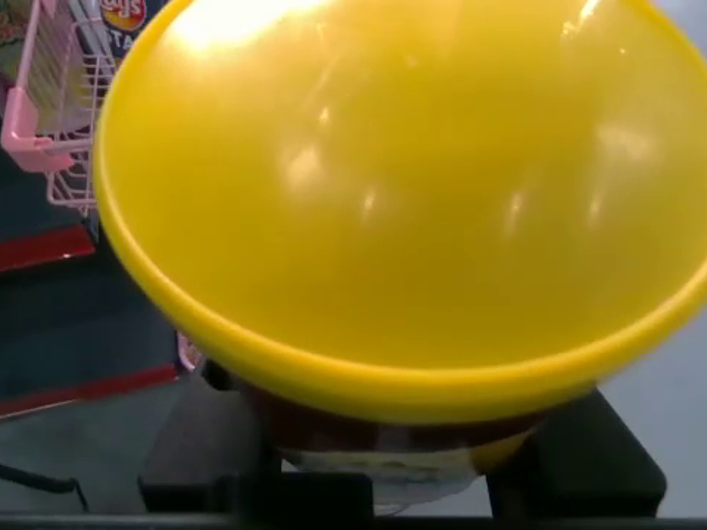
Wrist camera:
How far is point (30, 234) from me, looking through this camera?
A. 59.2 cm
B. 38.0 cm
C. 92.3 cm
A
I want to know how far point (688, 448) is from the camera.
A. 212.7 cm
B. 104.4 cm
B
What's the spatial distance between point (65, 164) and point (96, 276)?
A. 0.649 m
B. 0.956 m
A
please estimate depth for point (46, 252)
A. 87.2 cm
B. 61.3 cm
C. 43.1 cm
B
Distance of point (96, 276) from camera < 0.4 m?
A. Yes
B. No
B
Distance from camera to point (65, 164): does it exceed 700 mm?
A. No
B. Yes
A
